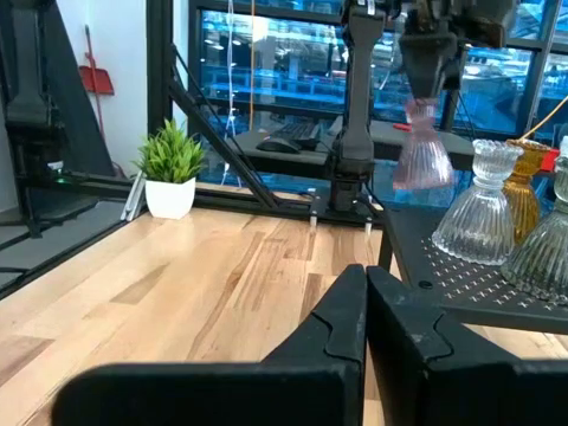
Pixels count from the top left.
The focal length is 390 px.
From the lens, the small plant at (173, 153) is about 0.663 m away.
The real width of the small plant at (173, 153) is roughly 0.108 m.
